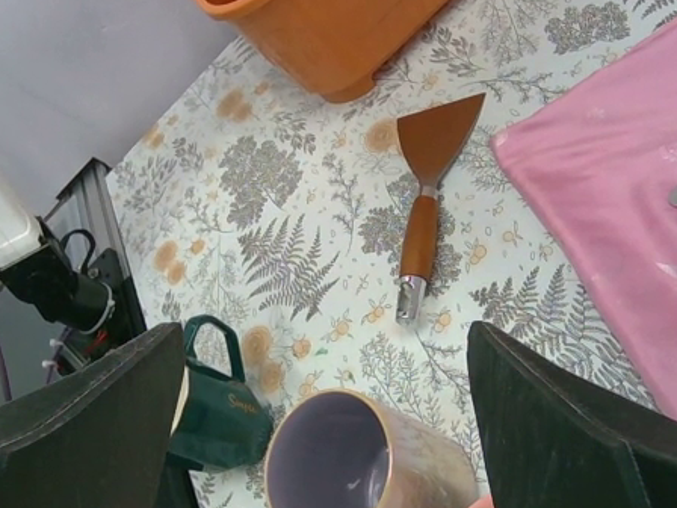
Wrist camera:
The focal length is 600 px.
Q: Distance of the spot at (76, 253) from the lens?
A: About 83.5 cm.
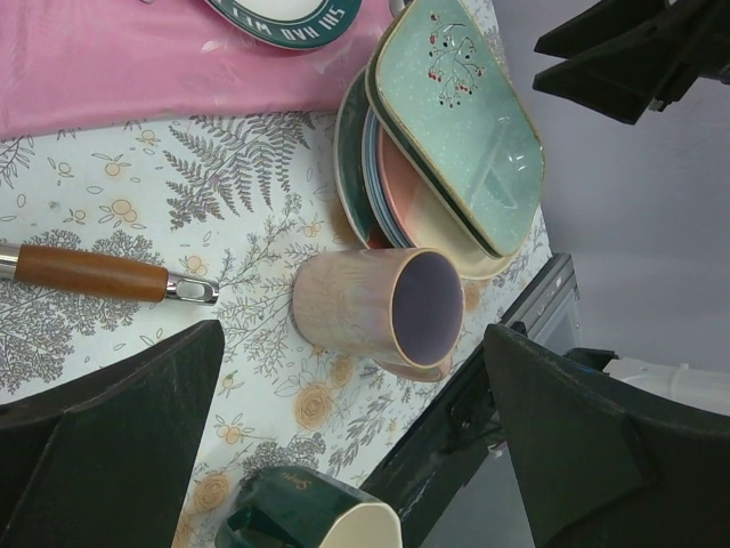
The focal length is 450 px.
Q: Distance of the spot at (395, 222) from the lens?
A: About 37.3 cm.
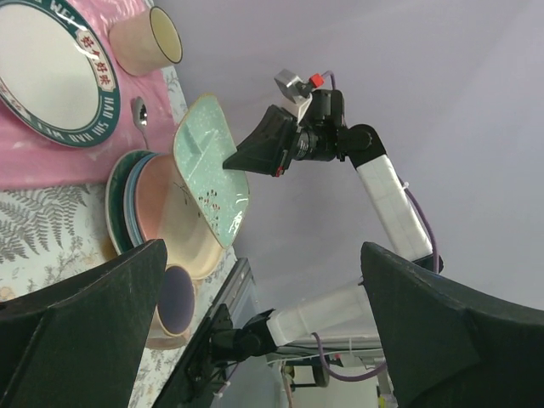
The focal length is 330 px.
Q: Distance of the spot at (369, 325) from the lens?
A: About 88.7 cm.
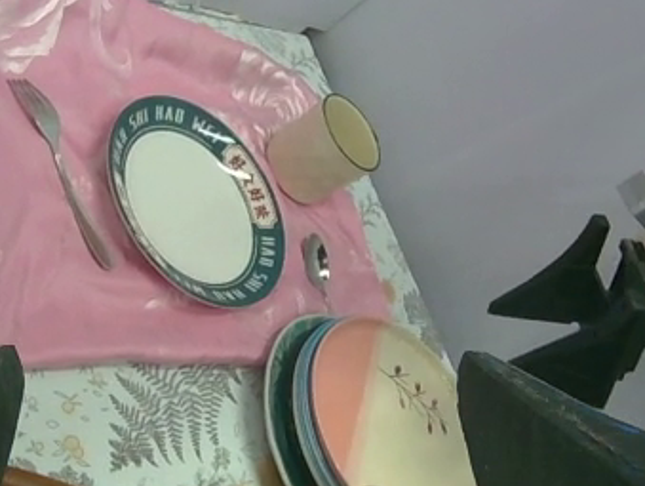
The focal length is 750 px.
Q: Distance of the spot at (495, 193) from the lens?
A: About 91.9 cm.
